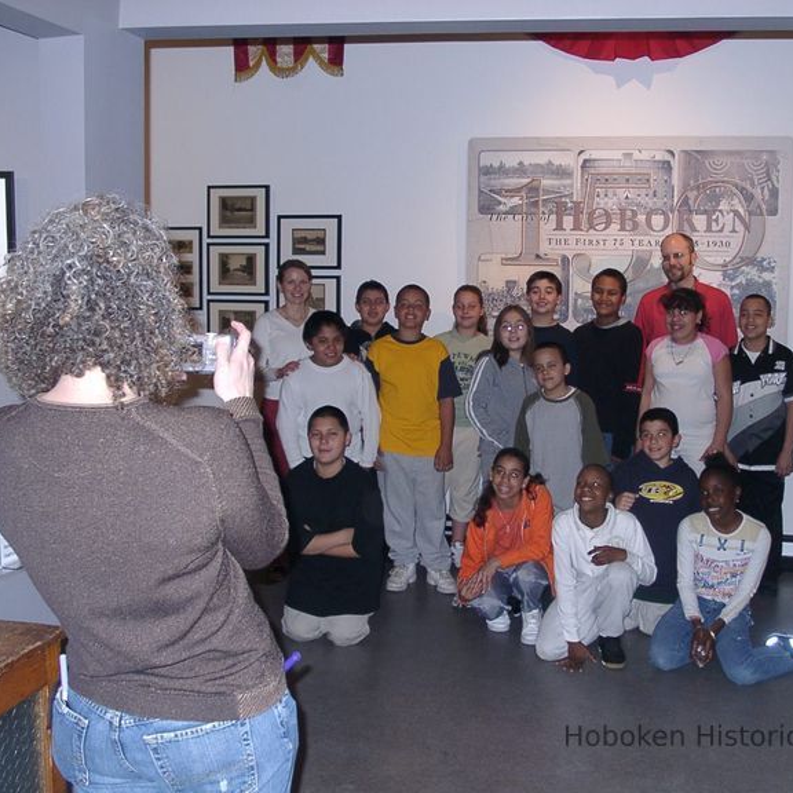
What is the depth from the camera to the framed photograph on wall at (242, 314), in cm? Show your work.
Edge pixels: (206, 311), (267, 311)
Real span across the view ≈ 36.6 cm
Span in the image = 267 - 206 = 61 px
Focal length ≈ 950 px
Distance = focal length × real span / span in the image = 950 × 36.6 / 61 = 570.0 cm
